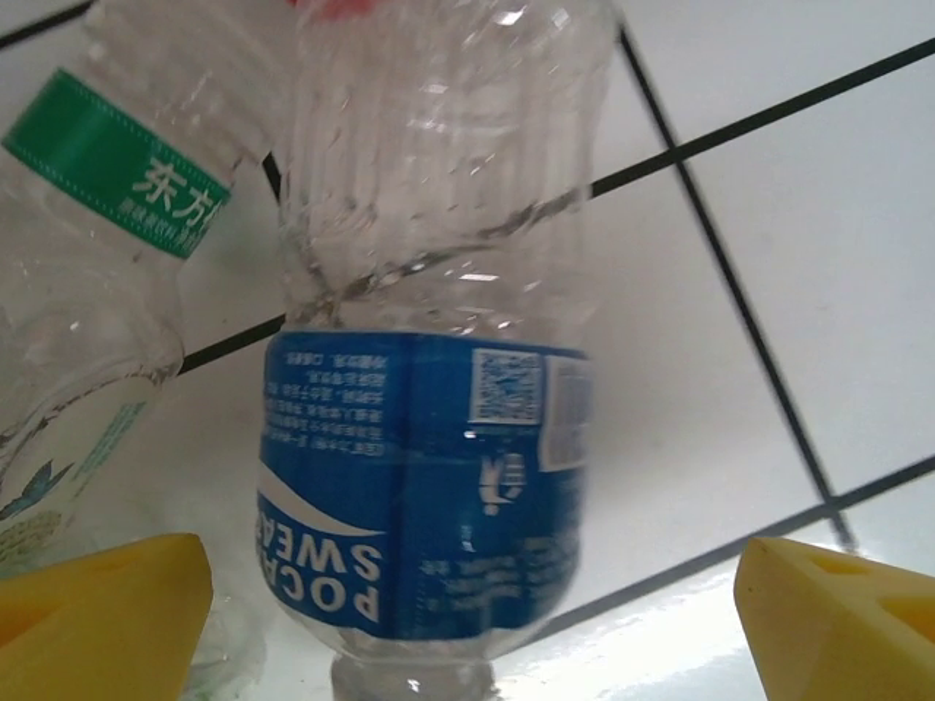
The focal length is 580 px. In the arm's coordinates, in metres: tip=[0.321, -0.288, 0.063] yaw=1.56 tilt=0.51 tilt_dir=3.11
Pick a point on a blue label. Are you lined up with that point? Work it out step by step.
Blue label: pixel (425, 468)
Spot straight below the gripper: (473, 564)
Gap right in the image ≈ -0.007 m
Gap up in the image ≈ 0.017 m
Image right, in the arm's axes = (cos(yaw), sin(yaw)) = (cos(1.56), sin(1.56)) = (0.011, 1.000)
Image up, in the arm's axes = (-sin(yaw), cos(yaw)) = (-1.000, 0.011)
Move = gap right · image right + gap up · image up = -0.007 · (0.011, 1.000) + 0.017 · (-1.000, 0.011) = (-0.017, -0.007) m
New position = tip + move = (0.321, -0.288) + (-0.017, -0.007) = (0.304, -0.295) m
Distance to move = √((-0.017)² + (-0.007)²) = 0.018 m
Lined up (within 0.02 m)? 0.018 < 0.02, so yes
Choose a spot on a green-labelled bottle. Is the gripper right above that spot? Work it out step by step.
Green-labelled bottle: pixel (124, 181)
Spot straight below the gripper: (473, 564)
Gap right in the image ≈ -0.066 m
Gap up in the image ≈ 0.067 m
Image right, in the arm's axes = (cos(yaw), sin(yaw)) = (cos(1.56), sin(1.56)) = (0.011, 1.000)
Image up, in the arm's axes = (-sin(yaw), cos(yaw)) = (-1.000, 0.011)
Move = gap right · image right + gap up · image up = -0.066 · (0.011, 1.000) + 0.067 · (-1.000, 0.011) = (-0.068, -0.065) m
New position = tip + move = (0.321, -0.288) + (-0.068, -0.065) = (0.253, -0.353) m
Distance to move = √((-0.068)² + (-0.065)²) = 0.094 m
Lined up (within 0.02 m)? 0.094 ≥ 0.02, so no
